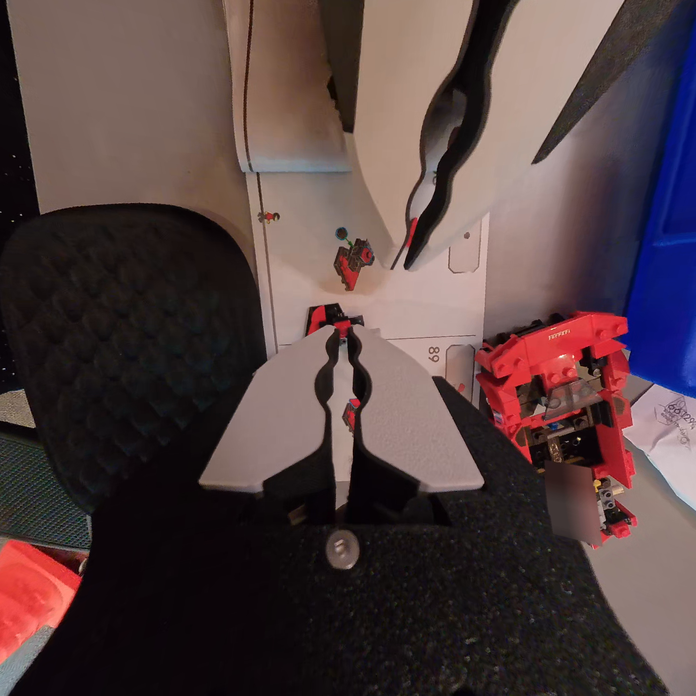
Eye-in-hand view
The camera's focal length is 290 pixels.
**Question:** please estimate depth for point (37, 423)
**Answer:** 0.157 m

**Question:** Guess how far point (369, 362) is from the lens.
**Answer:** 0.101 m

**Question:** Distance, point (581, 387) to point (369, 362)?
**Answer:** 0.120 m

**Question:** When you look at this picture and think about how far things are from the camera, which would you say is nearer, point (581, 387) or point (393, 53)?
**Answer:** Point (393, 53)

